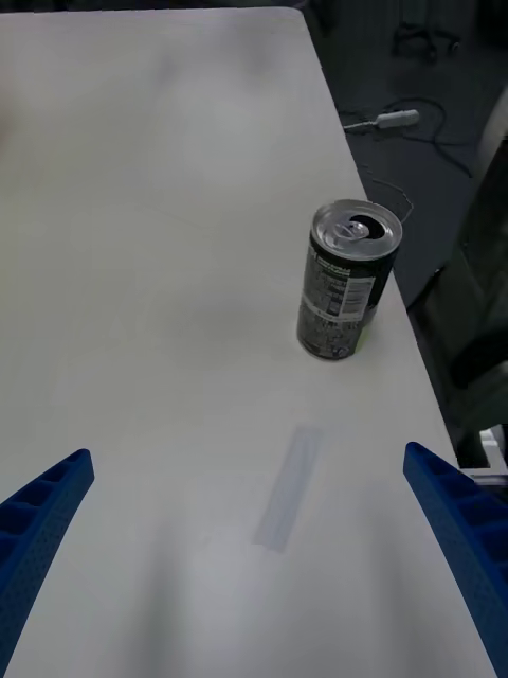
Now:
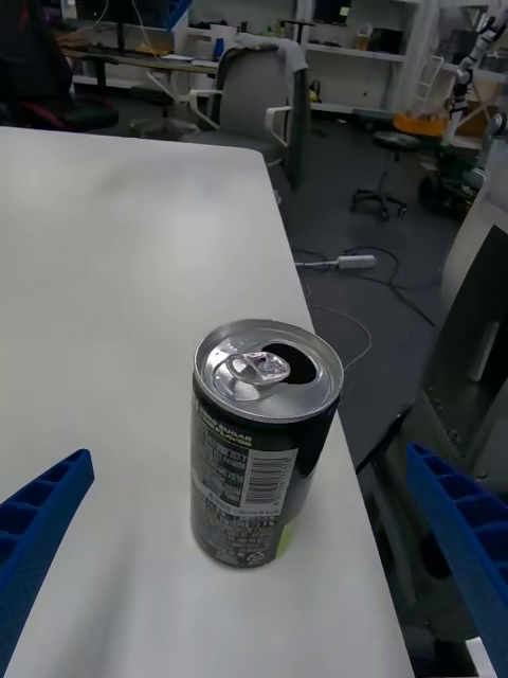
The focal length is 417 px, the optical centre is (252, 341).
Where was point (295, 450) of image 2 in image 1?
[374, 278]
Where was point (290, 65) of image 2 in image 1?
out of view
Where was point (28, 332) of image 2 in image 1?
[148, 222]
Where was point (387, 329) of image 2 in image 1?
[430, 193]
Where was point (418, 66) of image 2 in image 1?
out of view
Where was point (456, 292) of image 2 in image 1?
[491, 160]
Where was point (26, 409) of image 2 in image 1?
[169, 277]
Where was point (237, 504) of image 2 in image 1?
[337, 314]
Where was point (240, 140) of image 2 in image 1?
out of view
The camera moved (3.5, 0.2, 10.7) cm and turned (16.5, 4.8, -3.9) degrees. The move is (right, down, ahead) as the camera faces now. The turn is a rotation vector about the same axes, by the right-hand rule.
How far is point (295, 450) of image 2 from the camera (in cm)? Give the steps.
Match in image 1: (374, 278)
Lens distortion: small
With the camera's turn undone = (374, 278) rotated by (-16.5, -4.8, 3.9) degrees = (337, 406)
Shift in y = 406 − 450 = -44 px
Pixels from centre = 406 − 341 = 65 px
Depth = (focal length × move down − pixels from centre × move ahead) / shift = (417 × 0.2 − 65 × 10.7) / (-44) = (83.4 − 695.5) / (-44) = -612.1 / (-44) = 13.9 cm
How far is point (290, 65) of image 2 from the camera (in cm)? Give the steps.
Match in image 1: out of view, so can't triangulate
Depth by eye ≈ 220.9 cm
